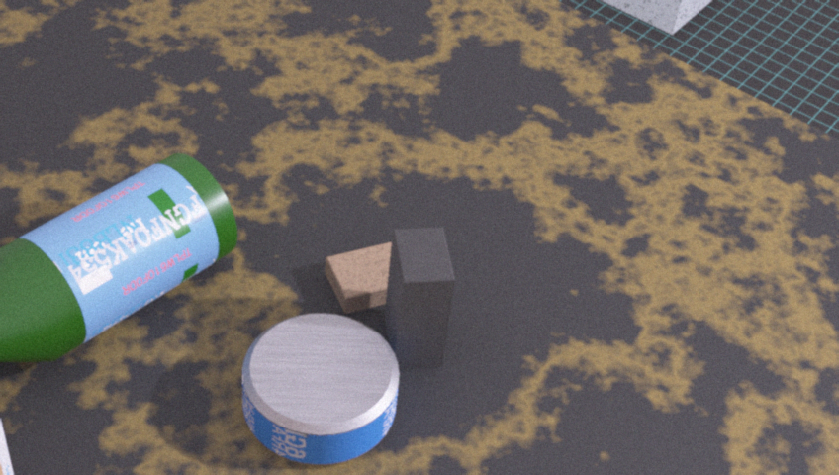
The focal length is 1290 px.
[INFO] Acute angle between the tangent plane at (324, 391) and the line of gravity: 90°
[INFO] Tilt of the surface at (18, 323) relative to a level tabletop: 59°
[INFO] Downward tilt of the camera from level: 44°
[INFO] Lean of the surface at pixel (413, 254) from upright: 90°
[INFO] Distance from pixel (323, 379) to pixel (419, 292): 7 cm
